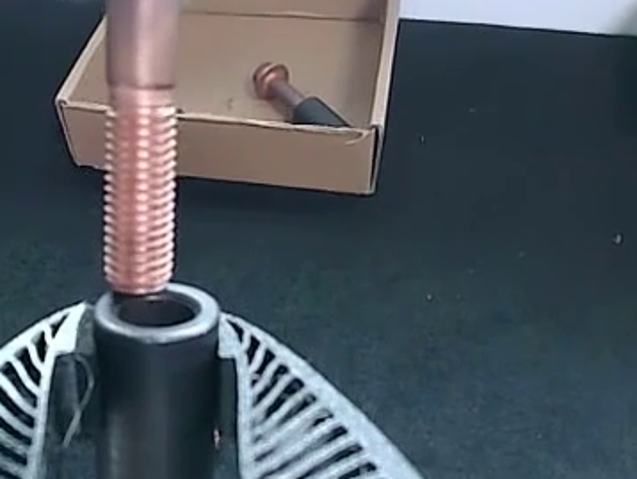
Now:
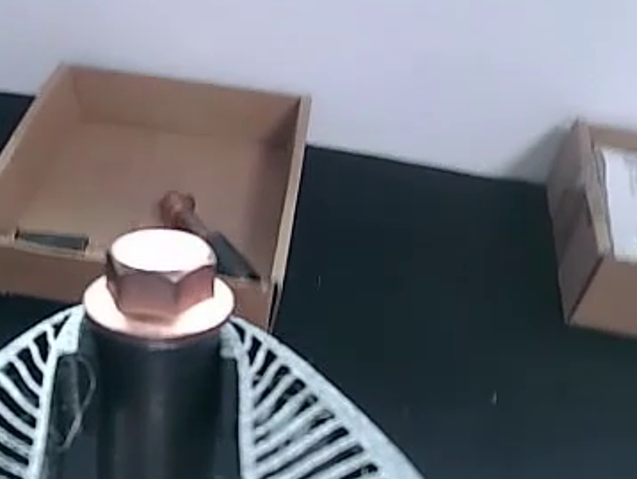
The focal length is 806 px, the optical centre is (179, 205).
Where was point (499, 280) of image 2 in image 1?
[616, 128]
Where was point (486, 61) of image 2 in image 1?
out of view
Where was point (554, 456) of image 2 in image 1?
out of view
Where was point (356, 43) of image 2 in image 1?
out of view
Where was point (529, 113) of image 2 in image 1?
out of view
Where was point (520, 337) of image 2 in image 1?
out of view
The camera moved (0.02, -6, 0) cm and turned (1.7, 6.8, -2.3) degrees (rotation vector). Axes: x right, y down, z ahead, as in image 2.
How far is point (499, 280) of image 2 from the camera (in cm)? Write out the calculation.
In image 1: (616, 128)
Lens distortion: small
Corrected for the turn = (616, 128) rotated by (-1.7, -6.8, 2.3) degrees = (501, 170)
Shift in y = 170 - 280 = -110 px
Pixels from centre = 170 - 205 = -35 px
Depth = (focal length * move down - pixels from centre * move ahead) / shift = (806 * (-6) - (-35) * 0) / (-110) = (-4836 - 0) / (-110) = -4836 / (-110) = 44.0 cm
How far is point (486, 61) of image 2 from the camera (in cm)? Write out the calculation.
In image 1: out of view, so can't triangulate
Depth: about 46.0 cm
